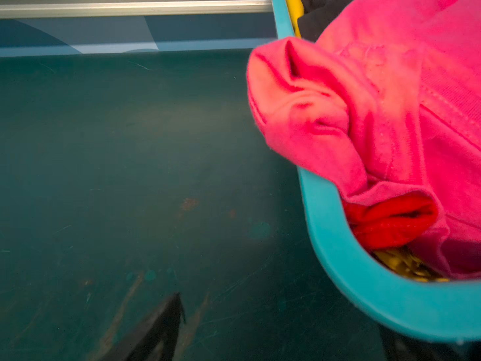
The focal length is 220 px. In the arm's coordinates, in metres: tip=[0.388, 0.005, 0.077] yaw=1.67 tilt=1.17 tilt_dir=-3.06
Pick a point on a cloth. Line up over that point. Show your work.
Cloth: at (437, 89)
Going straight down, the gripper lands at: (267, 336)
Offset right in the picture: about 0.073 m
Offset up in the picture: about 0.071 m
Picture right, in the arm's axes = (cos(yaw), sin(yaw)) = (cos(1.67), sin(1.67)) = (-0.099, 0.995)
Picture up, in the arm's axes = (-sin(yaw), cos(yaw)) = (-0.995, -0.099)
Move = offset right * picture right + offset up * picture up = 0.073 * (-0.099, 0.995) + 0.071 * (-0.995, -0.099) = (-0.078, 0.066) m
Target = tip + move = (0.388, 0.005) + (-0.078, 0.066) = (0.310, 0.071) m
Distance to move = sqrt((-0.078)^2 + 0.066^2) = 0.102 m
Lined up before the move (within 0.02 m)? 0.102 >= 0.02, so no
